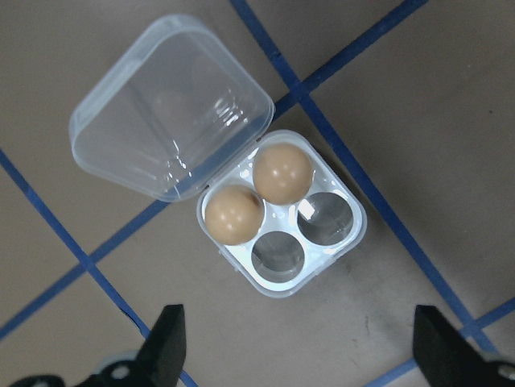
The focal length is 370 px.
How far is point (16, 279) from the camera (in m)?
0.341
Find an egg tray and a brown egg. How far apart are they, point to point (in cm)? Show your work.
Egg tray: at (302, 235), depth ≈ 27.7 cm
Brown egg: at (235, 210), depth ≈ 24.9 cm
Difference across the image ≈ 5.2 cm
Depth difference = 27.7 - 24.9 = 2.8 cm
Total distance = √(difference across the image² + depth difference²) = √(5.2² + 2.8²) = 5.9 cm
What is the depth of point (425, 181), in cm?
28.6
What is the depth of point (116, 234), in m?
0.322
